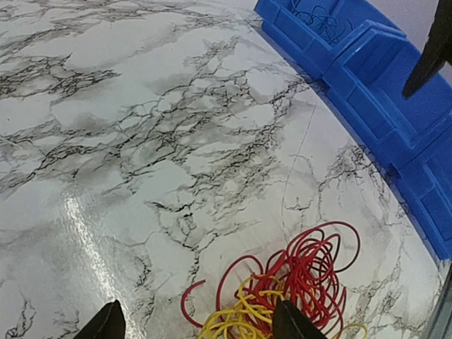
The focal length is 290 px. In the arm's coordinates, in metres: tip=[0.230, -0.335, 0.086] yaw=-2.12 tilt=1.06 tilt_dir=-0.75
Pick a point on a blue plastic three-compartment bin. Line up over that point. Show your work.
Blue plastic three-compartment bin: at (342, 42)
Going straight down, the gripper lands at: (157, 325)
Offset right in the image ≈ 0.191 m
Offset up in the image ≈ 0.290 m
Image right, in the arm's axes = (cos(yaw), sin(yaw)) = (cos(-2.12), sin(-2.12)) = (-0.522, -0.853)
Image up, in the arm's axes = (-sin(yaw), cos(yaw)) = (0.853, -0.522)
Move = offset right × image right + offset up × image up = 0.191 × (-0.522, -0.853) + 0.290 × (0.853, -0.522) = (0.148, -0.314) m
Target = tip + move = (0.230, -0.335) + (0.148, -0.314) = (0.378, -0.649) m
Distance to move = √(0.148² + (-0.314)²) = 0.347 m
Lined up before moving (within 0.02 m)? 0.347 ≥ 0.02, so no
